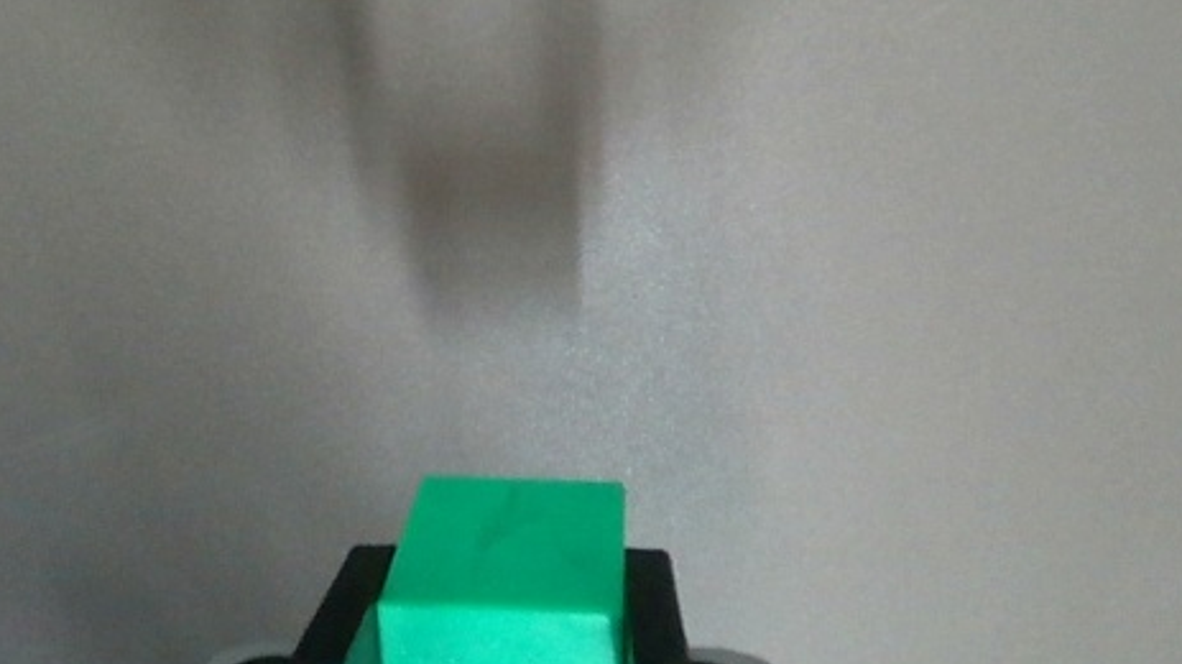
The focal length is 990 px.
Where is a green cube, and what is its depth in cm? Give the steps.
Location: (504, 634)
Edge pixels: (381, 638), (624, 638)
Size in the image = 624 - 381 = 243 px
Real size ≈ 3.3 cm
Depth = focal length * real size / size in the image = 990 * 3.3 / 243 = 13.4 cm
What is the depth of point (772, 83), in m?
0.215
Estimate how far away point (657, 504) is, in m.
0.262
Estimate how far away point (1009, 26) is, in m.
0.209
